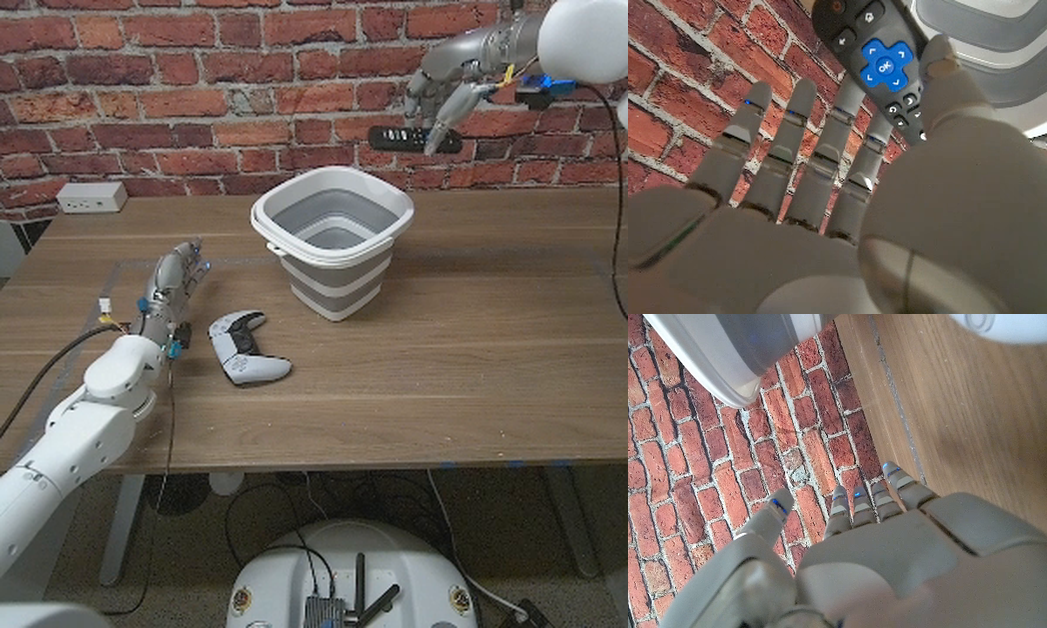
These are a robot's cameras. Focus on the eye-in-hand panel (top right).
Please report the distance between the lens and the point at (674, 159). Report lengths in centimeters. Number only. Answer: 42.3
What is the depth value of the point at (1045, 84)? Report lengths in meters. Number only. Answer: 0.314
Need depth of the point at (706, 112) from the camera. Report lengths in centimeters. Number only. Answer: 46.1
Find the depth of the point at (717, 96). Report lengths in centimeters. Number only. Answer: 47.4
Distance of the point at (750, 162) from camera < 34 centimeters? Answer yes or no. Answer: no
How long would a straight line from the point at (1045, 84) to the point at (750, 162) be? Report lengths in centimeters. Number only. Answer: 46.6
